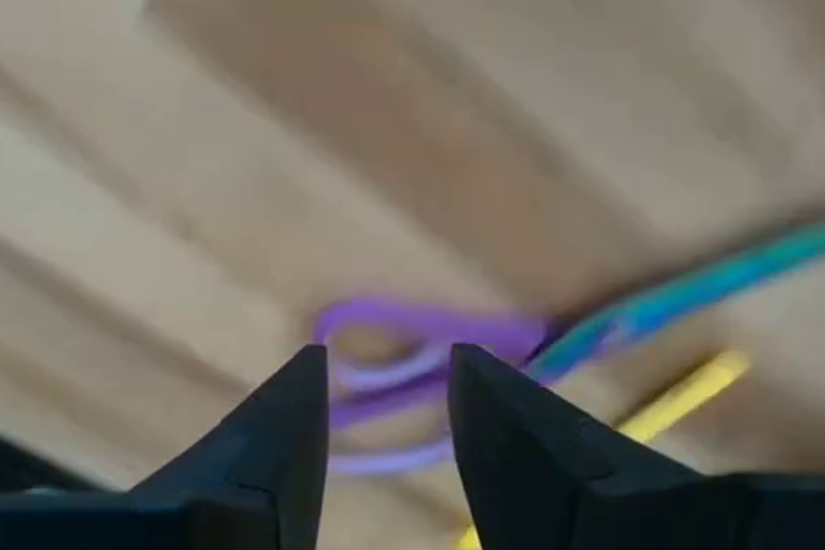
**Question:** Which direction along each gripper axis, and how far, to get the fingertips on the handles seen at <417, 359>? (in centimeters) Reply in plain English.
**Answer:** It's 1.9 cm to the right, 4.4 cm down and 8.0 cm forward in the gripper's frame.

